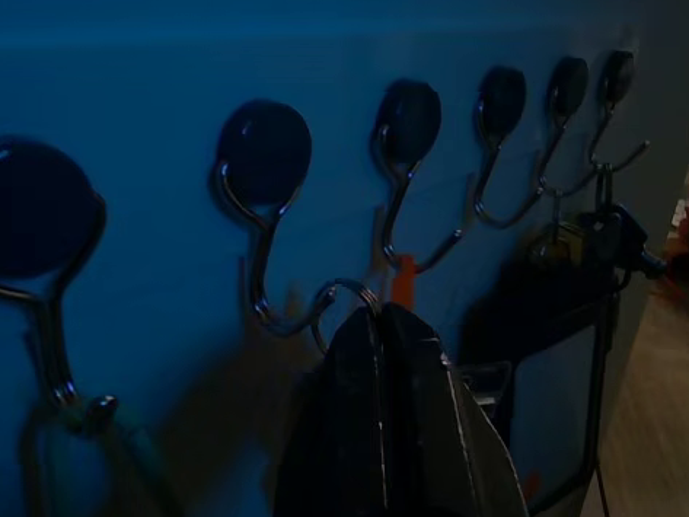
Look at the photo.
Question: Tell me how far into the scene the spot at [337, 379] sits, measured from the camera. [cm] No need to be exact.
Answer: 8 cm

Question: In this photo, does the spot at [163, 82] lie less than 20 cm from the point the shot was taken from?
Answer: yes

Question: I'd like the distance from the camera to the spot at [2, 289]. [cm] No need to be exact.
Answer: 8 cm

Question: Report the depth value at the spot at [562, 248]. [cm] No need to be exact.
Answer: 21 cm

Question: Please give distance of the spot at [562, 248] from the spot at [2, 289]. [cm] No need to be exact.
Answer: 18 cm

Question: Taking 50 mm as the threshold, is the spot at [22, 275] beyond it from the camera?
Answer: yes

